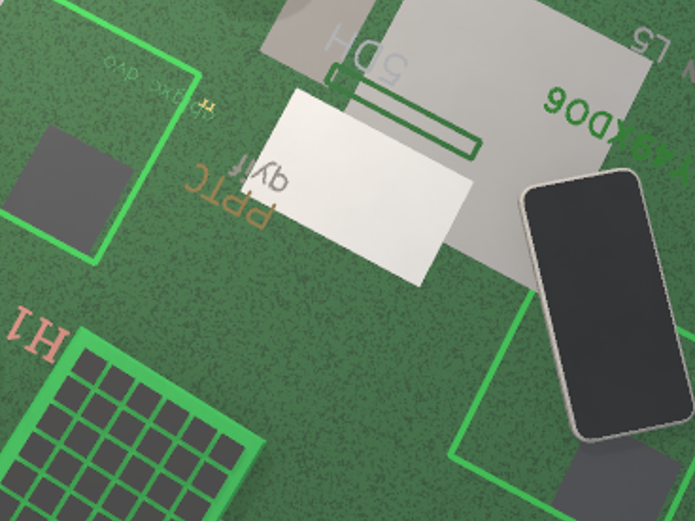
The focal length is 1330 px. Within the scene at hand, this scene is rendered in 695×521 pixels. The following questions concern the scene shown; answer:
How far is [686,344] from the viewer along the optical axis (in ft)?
2.742

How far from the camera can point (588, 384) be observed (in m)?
0.818

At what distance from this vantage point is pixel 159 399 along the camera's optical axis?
777 mm

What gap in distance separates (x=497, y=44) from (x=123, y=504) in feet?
1.194

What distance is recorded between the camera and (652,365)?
2.702 ft

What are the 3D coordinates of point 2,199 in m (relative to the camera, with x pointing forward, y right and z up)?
(0.793, -0.210, 0.037)

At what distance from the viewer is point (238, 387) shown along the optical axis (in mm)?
800

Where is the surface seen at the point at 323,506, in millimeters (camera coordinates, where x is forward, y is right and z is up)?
(800, -15, -146)

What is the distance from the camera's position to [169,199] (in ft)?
2.642

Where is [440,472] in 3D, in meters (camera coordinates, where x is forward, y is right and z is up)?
(0.811, 0.055, -0.127)

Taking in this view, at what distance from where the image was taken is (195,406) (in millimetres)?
782

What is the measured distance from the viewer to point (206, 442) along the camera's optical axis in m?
0.778

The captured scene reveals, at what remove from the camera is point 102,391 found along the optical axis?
0.777m
